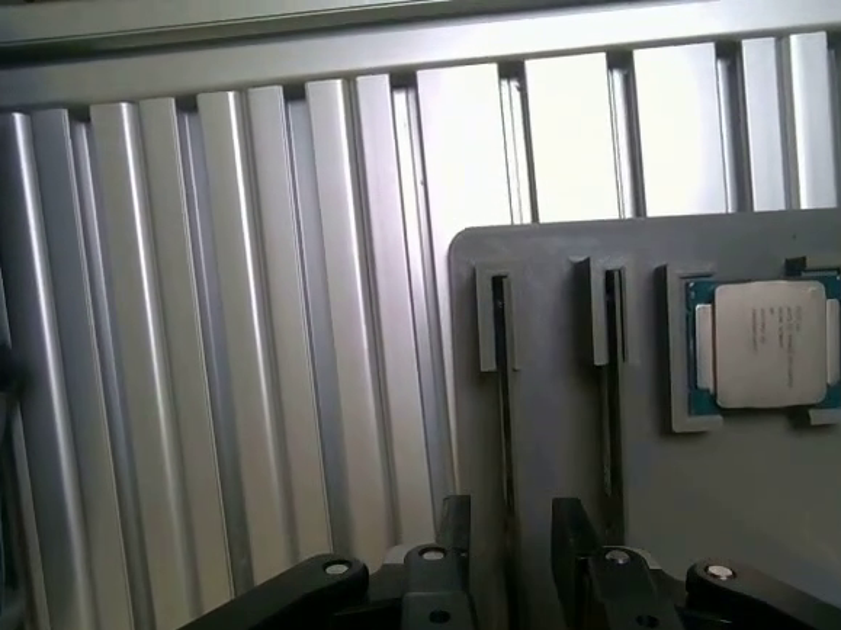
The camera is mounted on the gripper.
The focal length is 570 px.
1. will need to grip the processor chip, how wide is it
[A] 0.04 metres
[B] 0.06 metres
[A] 0.04 metres
